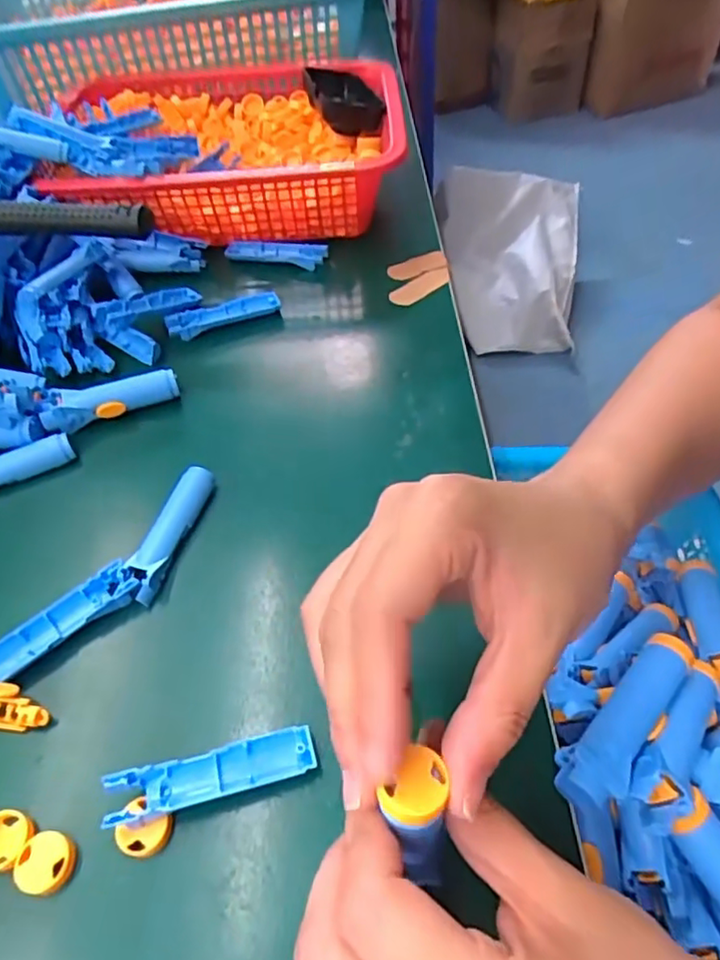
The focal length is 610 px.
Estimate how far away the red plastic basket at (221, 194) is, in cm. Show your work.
Opposite edges: (38, 178), (407, 153)
Actual size ≈ 29.7 cm
Size in pixels = √((407 − 38)² + (178 − 153)²) = 370 px
Distance from the camera = focal length × actual size ÷ size in pixels = 610 × 29.7 ÷ 370 = 49.0 cm
